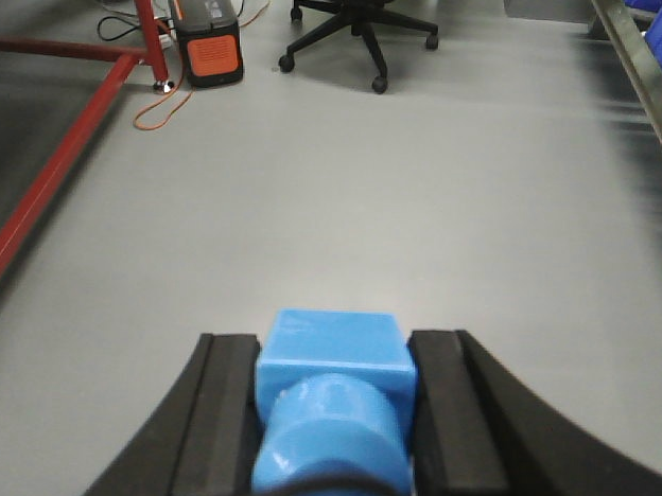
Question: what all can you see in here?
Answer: a blue object in a black gripper, a wheeled chair base, a red metal frame, a black and orange device, cables, a gray floor

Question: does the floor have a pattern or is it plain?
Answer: it's plain and smooth gray with a slight shine.

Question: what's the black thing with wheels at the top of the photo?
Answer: the base of an office chair

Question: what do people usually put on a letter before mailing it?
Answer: a stamp

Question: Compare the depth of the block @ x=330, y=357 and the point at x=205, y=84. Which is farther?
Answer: The point at x=205, y=84

